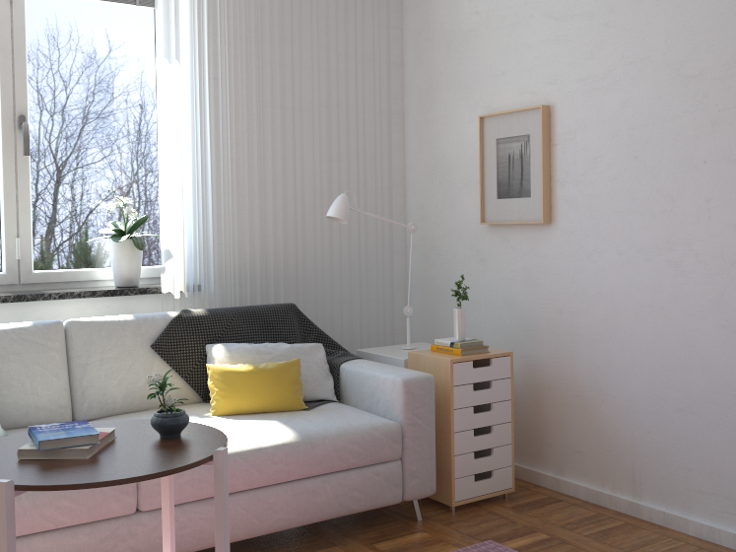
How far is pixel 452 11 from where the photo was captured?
438 cm

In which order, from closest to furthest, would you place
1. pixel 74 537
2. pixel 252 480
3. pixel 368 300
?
pixel 74 537
pixel 252 480
pixel 368 300

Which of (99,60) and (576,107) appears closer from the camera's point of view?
(576,107)

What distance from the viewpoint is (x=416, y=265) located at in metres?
4.74

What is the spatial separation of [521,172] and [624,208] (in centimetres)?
58

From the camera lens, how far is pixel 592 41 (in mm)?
3619

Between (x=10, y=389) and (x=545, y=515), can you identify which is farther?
(x=545, y=515)

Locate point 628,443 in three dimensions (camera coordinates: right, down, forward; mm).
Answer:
(1068, 685, 3570)

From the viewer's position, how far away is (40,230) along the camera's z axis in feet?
13.1

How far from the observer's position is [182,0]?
3962 millimetres

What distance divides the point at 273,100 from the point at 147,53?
648 millimetres

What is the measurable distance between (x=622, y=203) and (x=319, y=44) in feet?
5.83

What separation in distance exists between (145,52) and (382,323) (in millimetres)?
1808

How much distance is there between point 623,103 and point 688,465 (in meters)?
1.45

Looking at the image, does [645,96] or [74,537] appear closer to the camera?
[74,537]

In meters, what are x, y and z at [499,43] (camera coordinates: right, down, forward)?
(0.62, -1.10, 4.10)

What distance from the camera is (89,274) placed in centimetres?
409

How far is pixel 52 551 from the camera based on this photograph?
2.72 metres

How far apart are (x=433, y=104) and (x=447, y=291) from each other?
3.21 feet

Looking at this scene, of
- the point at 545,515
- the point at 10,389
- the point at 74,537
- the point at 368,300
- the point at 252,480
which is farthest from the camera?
the point at 368,300

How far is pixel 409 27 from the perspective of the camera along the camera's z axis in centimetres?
469

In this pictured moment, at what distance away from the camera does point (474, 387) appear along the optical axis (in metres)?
3.98

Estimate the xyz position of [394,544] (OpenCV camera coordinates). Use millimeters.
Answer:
(101, 1008, 3307)
